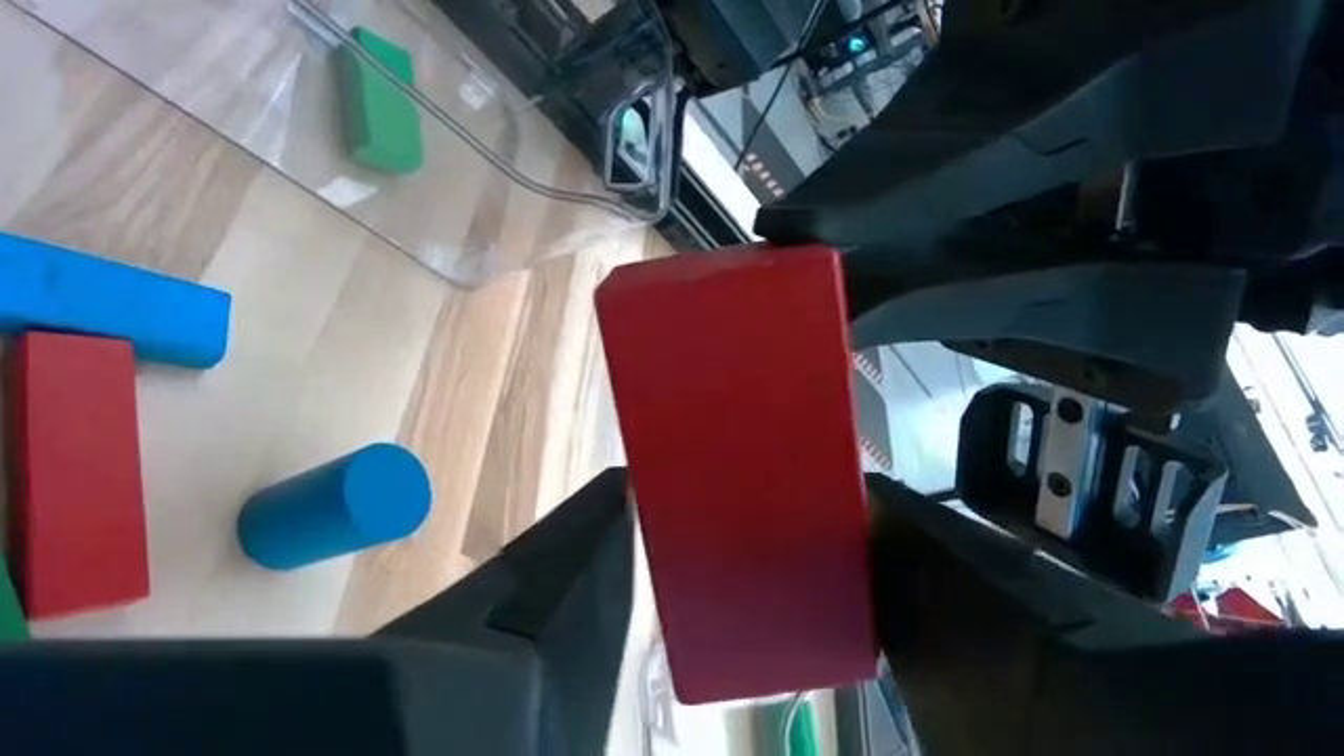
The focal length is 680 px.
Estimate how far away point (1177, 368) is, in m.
0.117
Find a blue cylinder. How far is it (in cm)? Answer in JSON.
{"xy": [332, 505], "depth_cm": 19.3}
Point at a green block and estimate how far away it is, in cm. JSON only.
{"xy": [379, 95], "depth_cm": 28.4}
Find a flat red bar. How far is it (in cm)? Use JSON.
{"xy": [78, 471], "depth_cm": 17.8}
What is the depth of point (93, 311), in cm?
19.2
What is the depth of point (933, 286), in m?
0.104
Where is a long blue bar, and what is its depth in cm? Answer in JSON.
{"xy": [110, 299], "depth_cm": 19.6}
